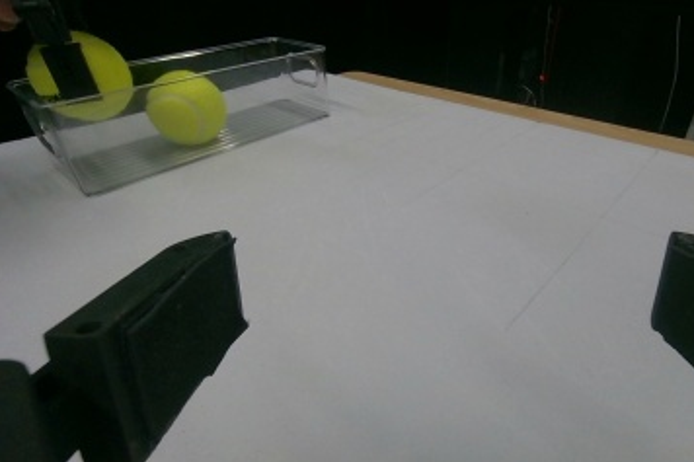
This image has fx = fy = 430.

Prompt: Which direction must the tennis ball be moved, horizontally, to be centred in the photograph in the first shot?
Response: right

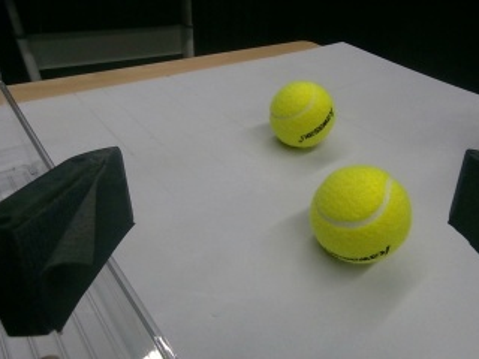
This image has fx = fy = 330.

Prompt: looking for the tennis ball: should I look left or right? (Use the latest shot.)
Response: right

